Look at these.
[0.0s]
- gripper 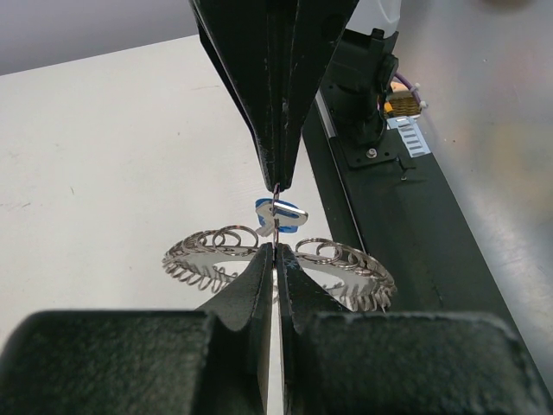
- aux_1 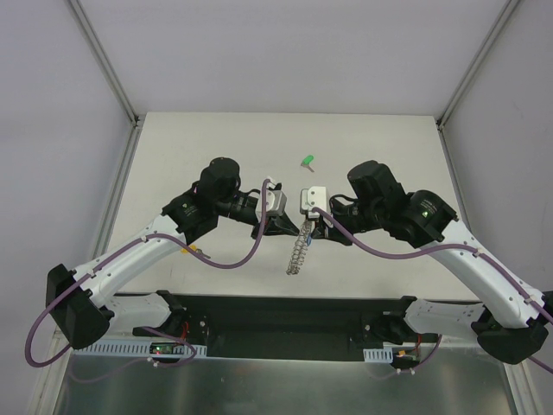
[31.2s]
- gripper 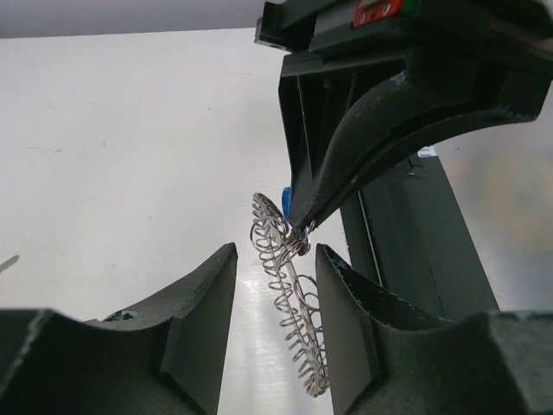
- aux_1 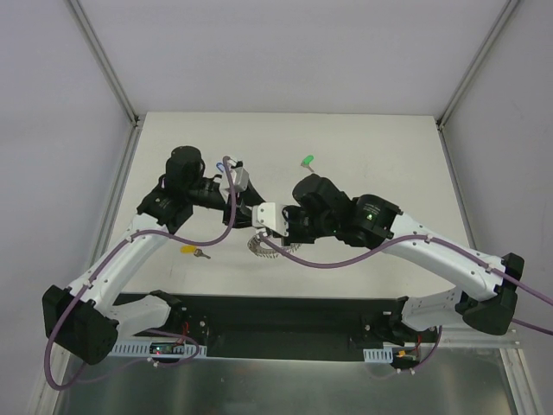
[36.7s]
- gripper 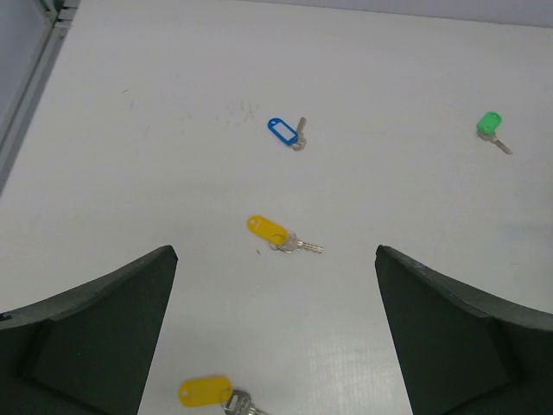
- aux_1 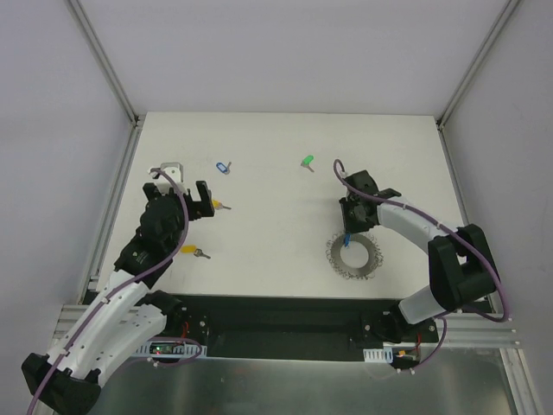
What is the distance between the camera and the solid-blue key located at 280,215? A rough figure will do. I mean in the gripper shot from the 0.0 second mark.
Its depth is about 7 in.
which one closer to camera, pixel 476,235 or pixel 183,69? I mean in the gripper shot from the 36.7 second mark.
I'd say pixel 476,235.
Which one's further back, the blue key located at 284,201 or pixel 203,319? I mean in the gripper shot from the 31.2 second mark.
The blue key located at 284,201, I'd say.
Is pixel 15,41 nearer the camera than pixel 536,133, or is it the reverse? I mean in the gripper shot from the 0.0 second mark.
Pixel 536,133 is closer.
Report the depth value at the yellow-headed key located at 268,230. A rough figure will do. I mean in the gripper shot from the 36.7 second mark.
About 15 in from the camera.
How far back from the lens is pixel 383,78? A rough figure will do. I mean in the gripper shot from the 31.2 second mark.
4 in from the camera.
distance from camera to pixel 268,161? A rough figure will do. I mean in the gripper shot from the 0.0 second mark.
Estimated at 6 in.
